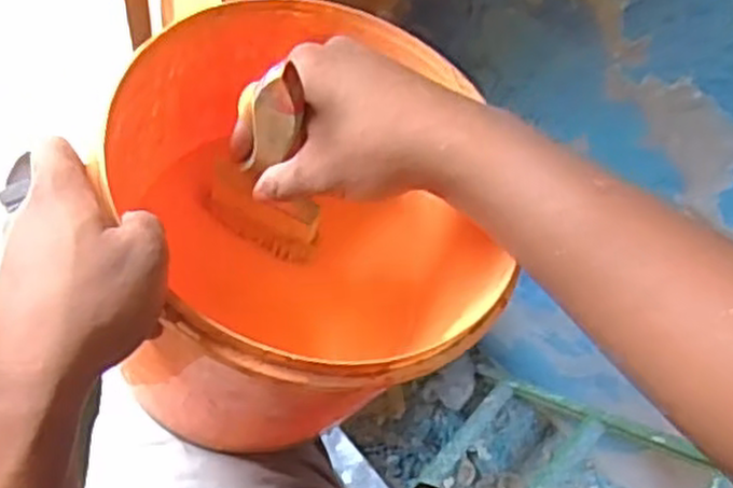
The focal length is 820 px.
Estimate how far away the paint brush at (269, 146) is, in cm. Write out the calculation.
Opposite edges: (277, 64), (303, 261)
Physical span across the line of sight: about 10.8 cm
Apparent span = sqrt((303 - 277)^2 + (261 - 64)^2) = 199 px
Depth = focal length * physical span / apparent span = 820 * 10.8 / 199 = 44.5 cm
